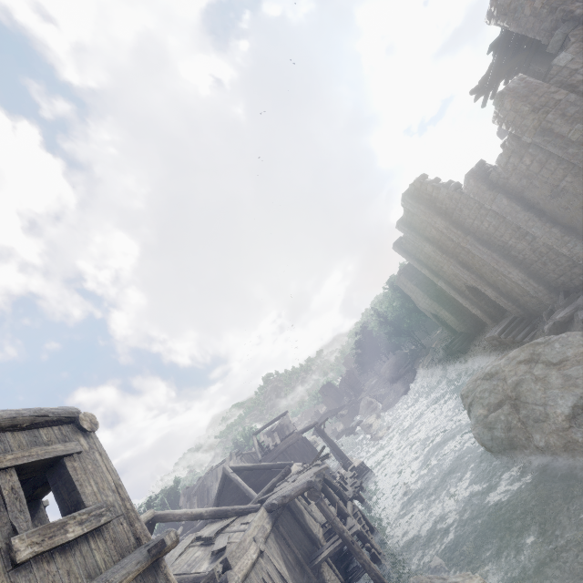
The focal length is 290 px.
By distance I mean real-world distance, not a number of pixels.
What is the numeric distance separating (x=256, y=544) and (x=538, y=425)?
37.6ft

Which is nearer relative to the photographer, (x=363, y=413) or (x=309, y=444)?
(x=309, y=444)

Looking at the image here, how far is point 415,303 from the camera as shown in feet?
130

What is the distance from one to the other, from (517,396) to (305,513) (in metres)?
12.6

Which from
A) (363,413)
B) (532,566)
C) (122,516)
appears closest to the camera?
(122,516)

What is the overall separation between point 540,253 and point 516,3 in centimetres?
1224

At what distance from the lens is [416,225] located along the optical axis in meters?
25.2

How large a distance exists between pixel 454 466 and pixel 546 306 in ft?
41.2

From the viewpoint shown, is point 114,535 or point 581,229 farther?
point 581,229

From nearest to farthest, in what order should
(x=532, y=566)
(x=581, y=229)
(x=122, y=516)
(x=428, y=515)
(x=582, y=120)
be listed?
1. (x=122, y=516)
2. (x=532, y=566)
3. (x=582, y=120)
4. (x=581, y=229)
5. (x=428, y=515)

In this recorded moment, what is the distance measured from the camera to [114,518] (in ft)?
15.0

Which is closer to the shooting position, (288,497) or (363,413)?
(288,497)

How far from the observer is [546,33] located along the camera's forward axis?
13141 millimetres

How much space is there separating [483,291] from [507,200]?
10853 millimetres

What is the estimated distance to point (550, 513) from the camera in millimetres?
9648

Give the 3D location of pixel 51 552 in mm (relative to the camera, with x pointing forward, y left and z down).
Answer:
(3748, 3086, 3356)

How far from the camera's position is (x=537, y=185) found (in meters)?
13.8

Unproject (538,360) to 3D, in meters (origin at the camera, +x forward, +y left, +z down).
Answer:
(11.52, -9.78, 2.72)

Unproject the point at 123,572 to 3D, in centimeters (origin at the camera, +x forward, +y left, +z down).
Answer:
(406, 234, 392)

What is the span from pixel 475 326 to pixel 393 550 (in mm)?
25217

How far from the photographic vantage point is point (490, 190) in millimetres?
15820

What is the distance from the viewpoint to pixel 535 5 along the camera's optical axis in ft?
41.8

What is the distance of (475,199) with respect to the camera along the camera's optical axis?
1777 cm
